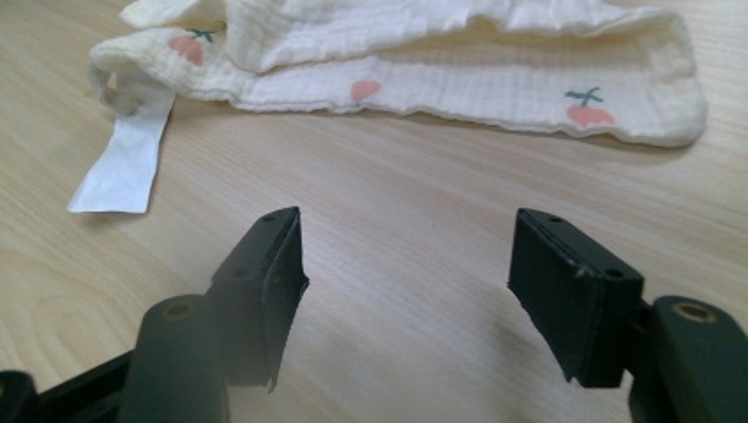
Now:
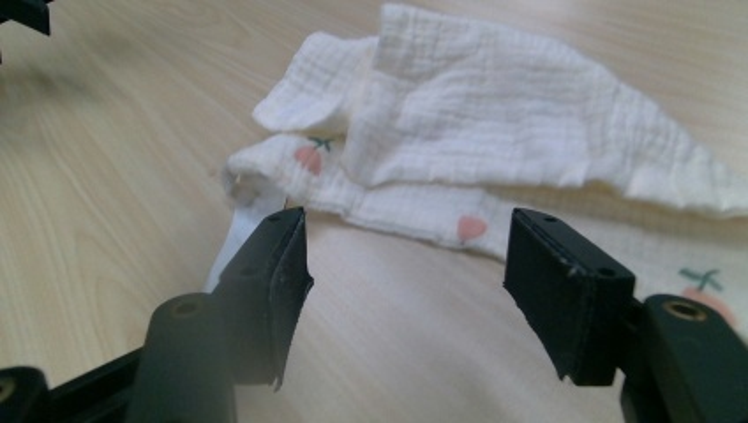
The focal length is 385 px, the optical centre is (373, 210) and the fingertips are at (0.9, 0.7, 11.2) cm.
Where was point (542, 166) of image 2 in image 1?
[427, 17]
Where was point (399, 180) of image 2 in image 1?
[291, 63]
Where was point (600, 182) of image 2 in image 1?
[481, 16]
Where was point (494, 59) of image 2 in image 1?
out of view
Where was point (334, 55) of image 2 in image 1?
out of view
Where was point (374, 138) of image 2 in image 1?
[257, 20]
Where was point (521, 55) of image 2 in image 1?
out of view
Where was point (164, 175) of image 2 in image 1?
[32, 103]
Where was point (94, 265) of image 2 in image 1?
out of view
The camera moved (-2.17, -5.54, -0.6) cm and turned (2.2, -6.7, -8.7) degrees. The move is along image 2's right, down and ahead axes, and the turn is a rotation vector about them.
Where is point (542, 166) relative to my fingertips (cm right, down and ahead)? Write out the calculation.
Same point in image 1: (427, 17)
Lens distortion: small
Without the rotation = (427, 17) rotated by (-2.2, 6.7, 8.7) degrees = (500, 44)
Disparity in y = 44 - 166 = -122 px
Pixels from centre = 44 - 210 = -166 px
Depth = (focal length * move down - pixels from centre * move ahead) / disparity = (385 * (-5.54) - (-166) * (-0.6)) / (-122) = (-2132.9 - 99.6) / (-122) = -2232.5 / (-122) = 18.3 cm
Right of the camera = (x - centre x) * depth / focal length = (542 - 373) * 18.3 / 385 = 8.0 cm
Down from the camera = (y - centre y) * depth / focal length = (166 - 210) * 18.3 / 385 = -2.1 cm
Offset = (right, down, depth) - fingertips = (8.0, -2.1, 18.3) - (0.9, 0.7, 11.2) = (7.1, -2.8, 7.1) cm
If I closed now, would that point be between the fingertips? no
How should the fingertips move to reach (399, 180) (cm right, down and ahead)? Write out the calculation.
Same point in image 1: (291, 63)
Lens distortion: small
Without the rotation = (291, 63) rotated by (-2.2, 6.7, 8.7) degrees = (359, 75)
Disparity in y = 75 - 180 = -105 px
Pixels from centre = 75 - 210 = -135 px
Depth = (focal length * move down - pixels from centre * move ahead) / disparity = (385 * (-5.54) - (-135) * (-0.6)) / (-105) = (-2132.9 - 81) / (-105) = -2213.9 / (-105) = 21.1 cm
Right of the camera = (x - centre x) * depth / focal length = (399 - 373) * 21.1 / 385 = 1.4 cm
Down from the camera = (y - centre y) * depth / focal length = (180 - 210) * 21.1 / 385 = -1.6 cm
Offset = (right, down, depth) - fingertips = (1.4, -1.6, 21.1) - (0.9, 0.7, 11.2) = (0.5, -2.3, 9.9) cm
If I closed now, would that point be between the fingertips? no
